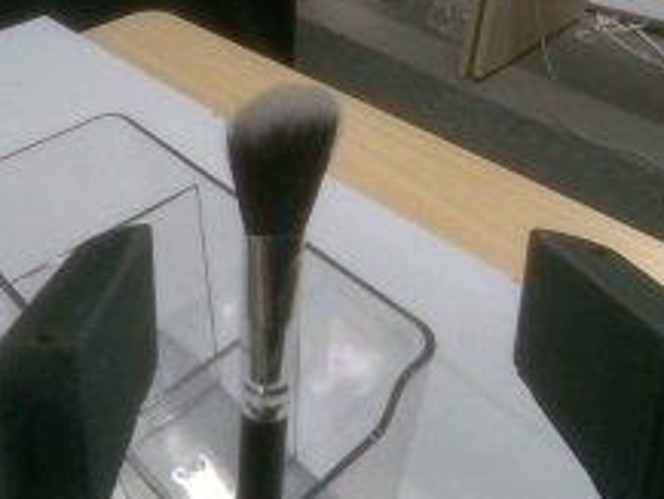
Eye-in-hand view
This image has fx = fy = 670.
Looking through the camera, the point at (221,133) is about 38 cm away.
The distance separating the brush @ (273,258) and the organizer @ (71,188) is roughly 8 cm.
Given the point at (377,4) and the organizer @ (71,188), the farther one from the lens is the point at (377,4).
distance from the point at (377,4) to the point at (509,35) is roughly 54 cm
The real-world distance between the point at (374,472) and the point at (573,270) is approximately 8 cm.
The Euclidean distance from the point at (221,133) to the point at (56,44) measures 17 cm.
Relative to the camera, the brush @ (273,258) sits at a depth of 15 cm.
